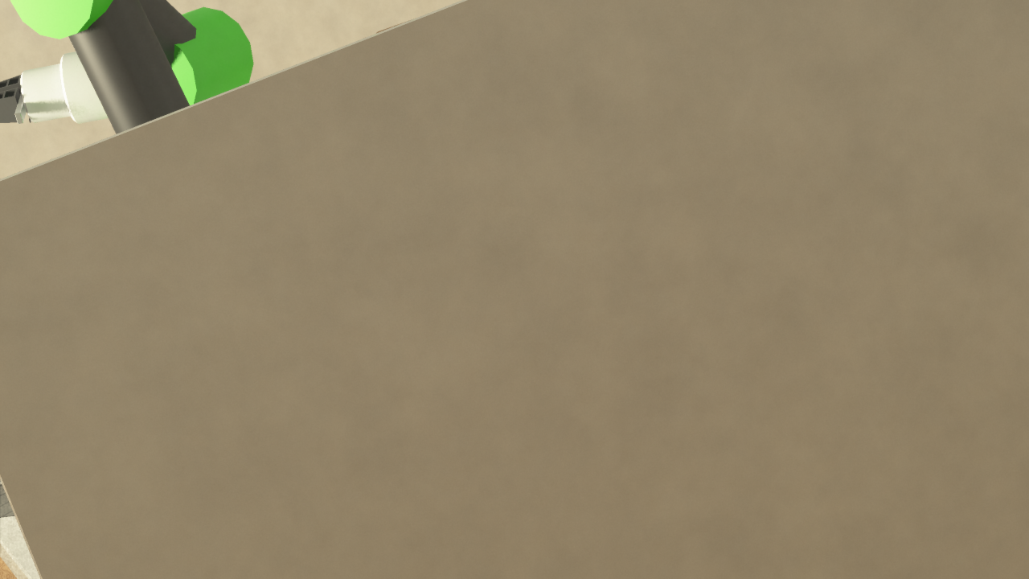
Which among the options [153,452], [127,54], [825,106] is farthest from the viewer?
[127,54]

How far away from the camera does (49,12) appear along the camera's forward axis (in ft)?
8.866

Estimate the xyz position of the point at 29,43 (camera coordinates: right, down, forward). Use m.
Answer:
(-1.008, -0.512, 5.702)

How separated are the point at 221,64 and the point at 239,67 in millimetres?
33

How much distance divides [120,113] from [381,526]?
95.6cm

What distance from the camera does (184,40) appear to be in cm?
281.8

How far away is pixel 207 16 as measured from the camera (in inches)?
113.46

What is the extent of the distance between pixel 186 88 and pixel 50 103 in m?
0.155

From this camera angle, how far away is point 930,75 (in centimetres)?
198.3

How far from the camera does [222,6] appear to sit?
5.957m

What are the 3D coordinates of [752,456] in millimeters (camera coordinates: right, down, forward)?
(170, 119, 1960)

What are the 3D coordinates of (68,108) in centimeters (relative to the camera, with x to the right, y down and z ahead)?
(-46.4, -18.9, 285.9)

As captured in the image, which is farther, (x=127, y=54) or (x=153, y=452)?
(x=127, y=54)

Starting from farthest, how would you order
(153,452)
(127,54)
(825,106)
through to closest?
(127,54) → (825,106) → (153,452)

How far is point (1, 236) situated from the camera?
1.792 metres

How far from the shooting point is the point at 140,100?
8.911 ft

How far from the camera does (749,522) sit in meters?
1.962

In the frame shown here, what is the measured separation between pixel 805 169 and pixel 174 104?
95.1 centimetres

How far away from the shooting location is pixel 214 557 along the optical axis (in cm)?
184.7

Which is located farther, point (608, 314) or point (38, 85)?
point (38, 85)

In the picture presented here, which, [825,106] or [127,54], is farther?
[127,54]

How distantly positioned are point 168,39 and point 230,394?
102.2 centimetres

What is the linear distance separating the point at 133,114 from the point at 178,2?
323.0 cm
